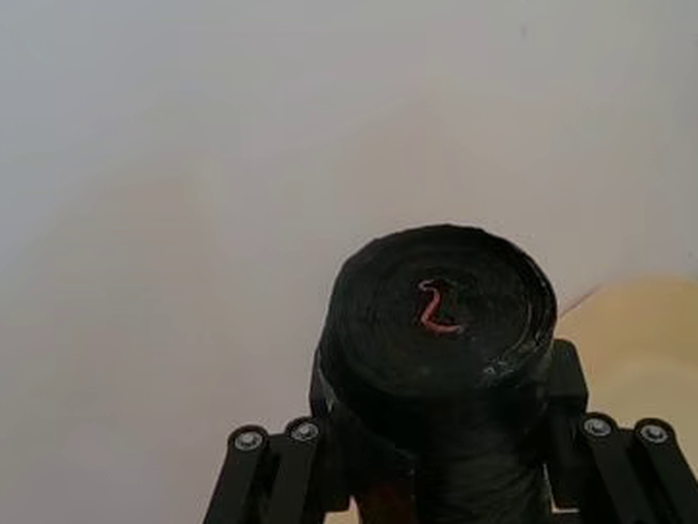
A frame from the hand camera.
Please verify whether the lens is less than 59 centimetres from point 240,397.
Yes
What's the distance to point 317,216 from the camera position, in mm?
It's roughly 367 millimetres from the lens.
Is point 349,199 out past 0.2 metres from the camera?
Yes
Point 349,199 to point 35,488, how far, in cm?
Roughly 18.7 centimetres in a straight line.
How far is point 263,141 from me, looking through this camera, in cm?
33.5 centimetres from the camera.
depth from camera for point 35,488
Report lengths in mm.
304 millimetres or so.
